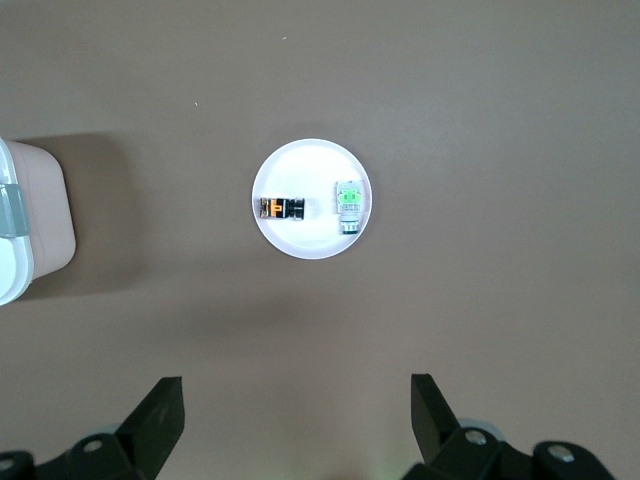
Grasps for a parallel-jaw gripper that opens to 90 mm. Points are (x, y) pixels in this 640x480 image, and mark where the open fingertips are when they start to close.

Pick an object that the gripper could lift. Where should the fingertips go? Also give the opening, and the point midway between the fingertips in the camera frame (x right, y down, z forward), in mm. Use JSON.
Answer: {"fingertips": [[259, 231], [310, 207]], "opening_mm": 89, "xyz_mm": [-59, -35, 607]}

